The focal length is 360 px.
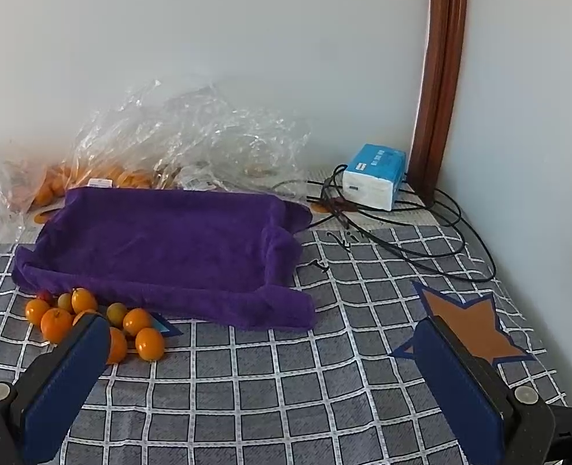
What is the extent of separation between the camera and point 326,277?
1.464 ft

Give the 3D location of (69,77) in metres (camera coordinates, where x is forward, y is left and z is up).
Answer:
(0.525, 0.398, 0.285)

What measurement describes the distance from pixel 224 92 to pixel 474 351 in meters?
0.57

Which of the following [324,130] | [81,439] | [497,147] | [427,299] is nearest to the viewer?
[81,439]

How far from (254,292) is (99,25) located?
1.724 ft

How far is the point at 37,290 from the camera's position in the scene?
385 mm

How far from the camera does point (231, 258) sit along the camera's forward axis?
0.47 meters

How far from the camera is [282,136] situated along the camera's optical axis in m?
0.55

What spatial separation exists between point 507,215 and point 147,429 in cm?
57.7

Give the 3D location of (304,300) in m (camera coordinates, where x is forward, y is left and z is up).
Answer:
(0.375, -0.020, -0.072)

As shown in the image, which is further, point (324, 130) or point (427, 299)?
point (324, 130)

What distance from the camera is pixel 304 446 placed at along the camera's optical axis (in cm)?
27.7

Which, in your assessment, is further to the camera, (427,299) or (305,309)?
(427,299)

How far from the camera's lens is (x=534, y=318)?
43.5 cm

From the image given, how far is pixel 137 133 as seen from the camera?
577 millimetres

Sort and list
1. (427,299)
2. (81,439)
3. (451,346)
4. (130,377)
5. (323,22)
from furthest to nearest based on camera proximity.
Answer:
(323,22)
(427,299)
(130,377)
(81,439)
(451,346)

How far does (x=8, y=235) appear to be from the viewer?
442 millimetres

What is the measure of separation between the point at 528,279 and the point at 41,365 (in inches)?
22.95

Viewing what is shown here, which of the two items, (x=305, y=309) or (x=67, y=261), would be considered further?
(x=67, y=261)

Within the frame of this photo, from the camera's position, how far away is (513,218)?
48.8 cm

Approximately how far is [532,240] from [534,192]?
0.07m

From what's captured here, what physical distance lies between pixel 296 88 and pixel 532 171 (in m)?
0.43

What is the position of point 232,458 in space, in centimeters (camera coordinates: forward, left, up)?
(26.4, 4.3, -19.9)
